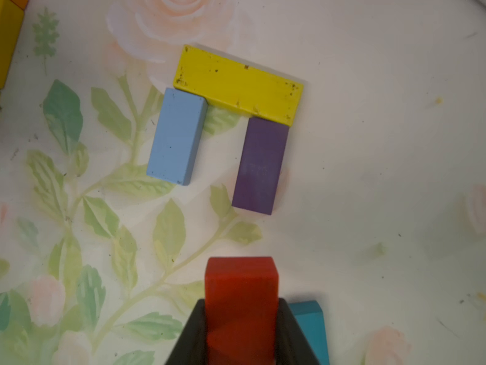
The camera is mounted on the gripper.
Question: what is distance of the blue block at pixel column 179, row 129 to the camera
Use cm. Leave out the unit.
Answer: 15.3

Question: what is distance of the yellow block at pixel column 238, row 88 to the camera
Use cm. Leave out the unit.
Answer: 15.1

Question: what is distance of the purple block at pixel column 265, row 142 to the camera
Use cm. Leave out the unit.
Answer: 15.1

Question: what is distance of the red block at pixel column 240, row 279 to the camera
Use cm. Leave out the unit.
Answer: 8.8

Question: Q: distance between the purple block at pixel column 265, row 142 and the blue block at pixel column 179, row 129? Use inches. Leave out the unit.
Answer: 2.5

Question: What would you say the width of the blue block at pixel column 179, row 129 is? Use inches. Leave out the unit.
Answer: 1.3

